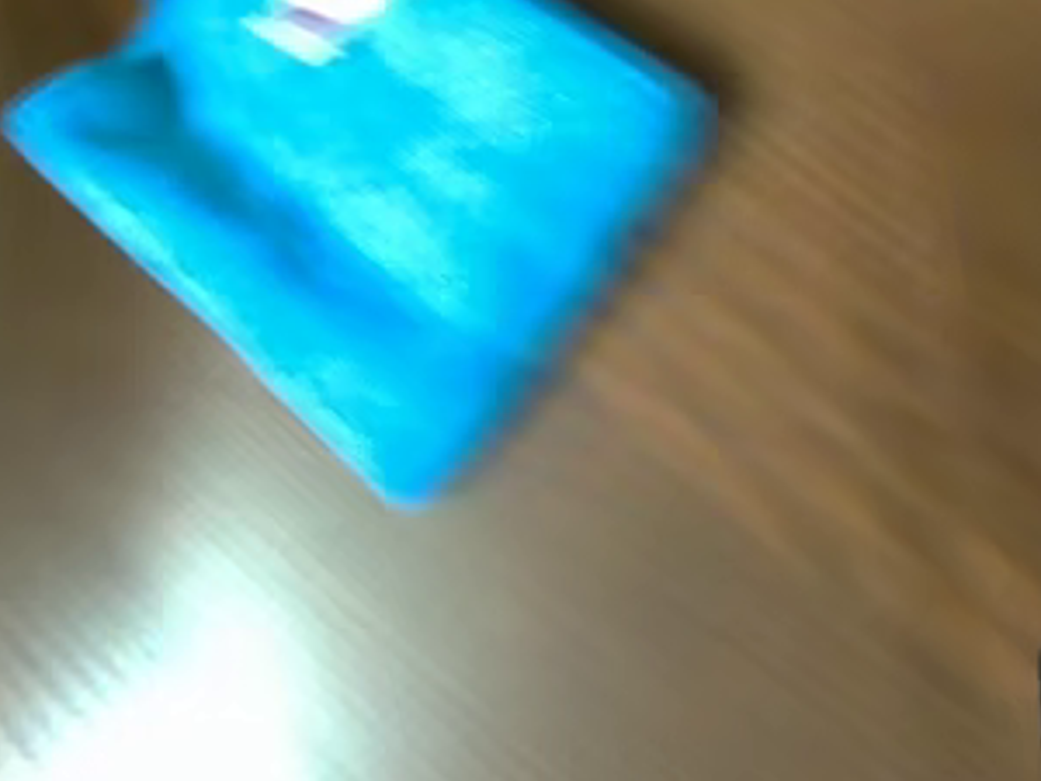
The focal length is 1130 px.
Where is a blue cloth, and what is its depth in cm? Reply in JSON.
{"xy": [376, 150], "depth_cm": 29.1}
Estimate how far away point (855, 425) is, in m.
0.29
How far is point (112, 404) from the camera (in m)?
0.33
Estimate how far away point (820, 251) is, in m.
0.30
